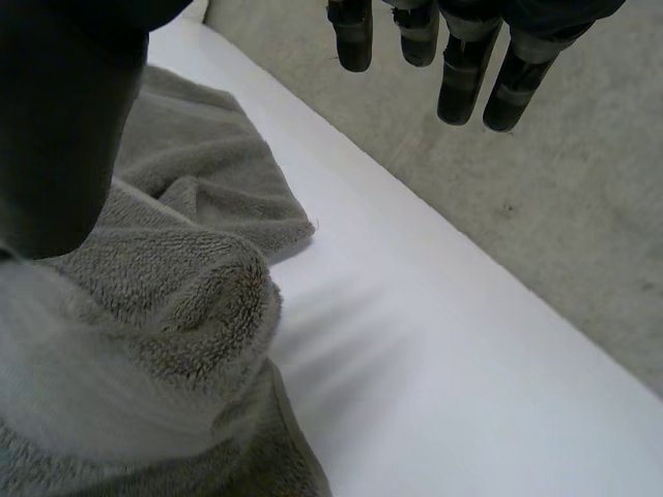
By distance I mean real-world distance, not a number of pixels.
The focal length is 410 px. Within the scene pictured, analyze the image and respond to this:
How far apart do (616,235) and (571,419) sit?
278 mm

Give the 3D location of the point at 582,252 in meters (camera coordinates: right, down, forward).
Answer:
(0.362, 0.010, 0.576)

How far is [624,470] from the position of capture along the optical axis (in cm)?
38.3

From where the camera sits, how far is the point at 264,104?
0.69m

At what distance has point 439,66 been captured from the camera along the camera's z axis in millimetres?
648

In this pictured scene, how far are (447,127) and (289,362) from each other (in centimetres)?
50.4

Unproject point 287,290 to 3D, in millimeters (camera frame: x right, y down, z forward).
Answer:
(-36, 40, 361)

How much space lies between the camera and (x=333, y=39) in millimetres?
750

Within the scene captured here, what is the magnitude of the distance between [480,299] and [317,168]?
28.5 centimetres

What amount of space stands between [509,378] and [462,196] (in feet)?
1.08

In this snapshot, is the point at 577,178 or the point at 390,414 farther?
the point at 577,178

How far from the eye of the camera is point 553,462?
343 millimetres

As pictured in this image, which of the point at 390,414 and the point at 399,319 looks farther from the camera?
the point at 399,319

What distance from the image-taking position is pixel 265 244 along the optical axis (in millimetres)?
388

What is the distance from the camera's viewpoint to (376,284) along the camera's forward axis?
1.426ft

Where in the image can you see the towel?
(177,311)

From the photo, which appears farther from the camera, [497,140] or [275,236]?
[497,140]

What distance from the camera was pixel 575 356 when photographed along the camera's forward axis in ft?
1.71
